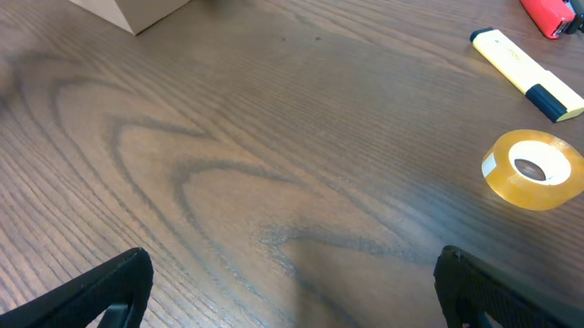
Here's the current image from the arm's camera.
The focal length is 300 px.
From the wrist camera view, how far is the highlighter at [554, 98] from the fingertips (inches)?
10.4 inches
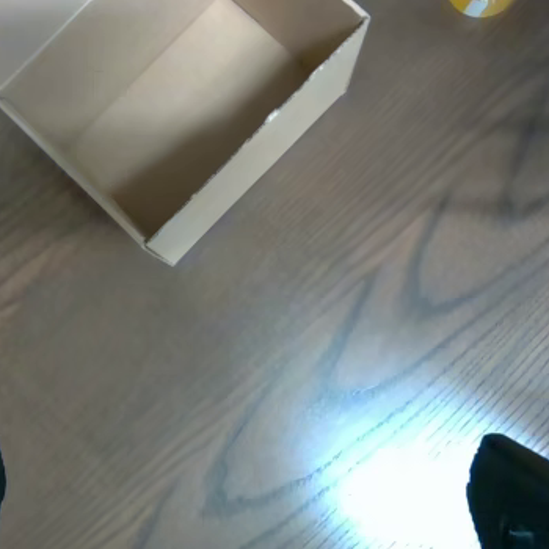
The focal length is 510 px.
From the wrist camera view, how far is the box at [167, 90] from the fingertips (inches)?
14.4 inches
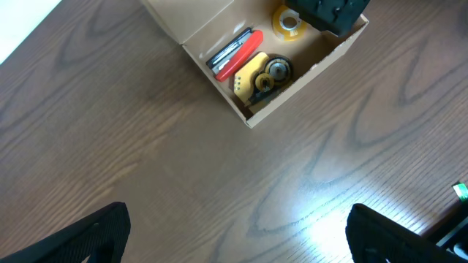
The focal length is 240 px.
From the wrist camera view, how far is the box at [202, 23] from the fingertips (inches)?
11.0 inches
